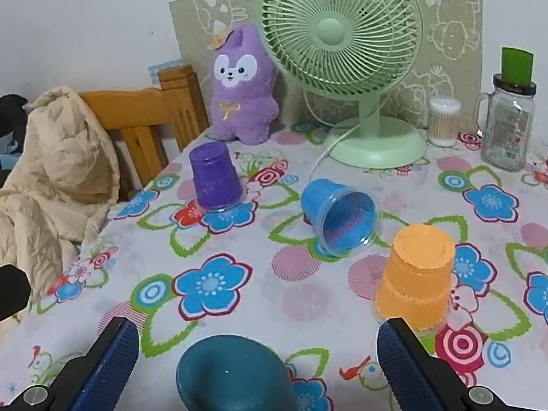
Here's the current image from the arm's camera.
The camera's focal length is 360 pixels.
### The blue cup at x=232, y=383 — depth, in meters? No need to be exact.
It's 0.17 meters away.

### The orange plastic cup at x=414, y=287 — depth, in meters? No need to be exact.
It's 0.25 meters away.

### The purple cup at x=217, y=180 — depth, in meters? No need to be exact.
It's 0.46 meters away.

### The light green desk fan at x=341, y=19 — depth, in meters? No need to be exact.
It's 0.36 meters away.

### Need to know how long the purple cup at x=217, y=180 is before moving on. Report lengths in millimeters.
close to 93 millimeters

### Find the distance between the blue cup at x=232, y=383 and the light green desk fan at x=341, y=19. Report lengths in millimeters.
It comes to 391 millimeters.

